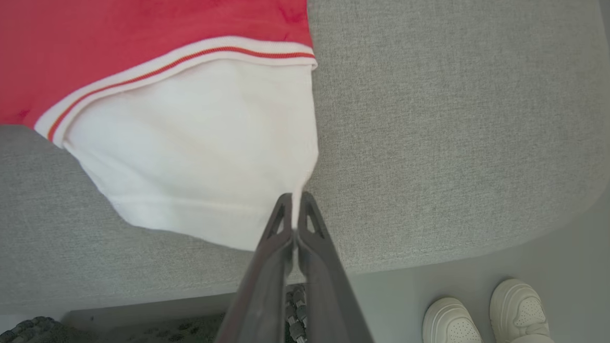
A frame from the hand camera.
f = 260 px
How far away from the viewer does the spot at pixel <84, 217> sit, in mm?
About 168 millimeters.

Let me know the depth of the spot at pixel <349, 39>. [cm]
I'd say 18.1 centimeters.

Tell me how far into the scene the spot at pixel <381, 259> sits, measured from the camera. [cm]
18.9 centimeters.

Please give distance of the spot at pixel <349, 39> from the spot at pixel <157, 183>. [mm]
About 163 millimeters, straight-line.

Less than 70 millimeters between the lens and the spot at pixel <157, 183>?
no

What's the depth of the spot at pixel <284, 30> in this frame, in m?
Its depth is about 0.181 meters.

